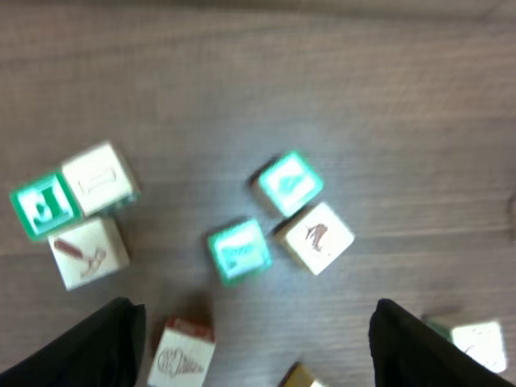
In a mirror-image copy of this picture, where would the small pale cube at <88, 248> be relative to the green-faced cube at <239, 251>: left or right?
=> Right.
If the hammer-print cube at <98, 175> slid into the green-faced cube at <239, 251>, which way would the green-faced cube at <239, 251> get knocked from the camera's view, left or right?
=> Right.
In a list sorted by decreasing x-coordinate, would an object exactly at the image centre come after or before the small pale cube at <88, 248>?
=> Before.
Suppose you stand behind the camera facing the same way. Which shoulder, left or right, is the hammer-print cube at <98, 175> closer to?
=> Left.
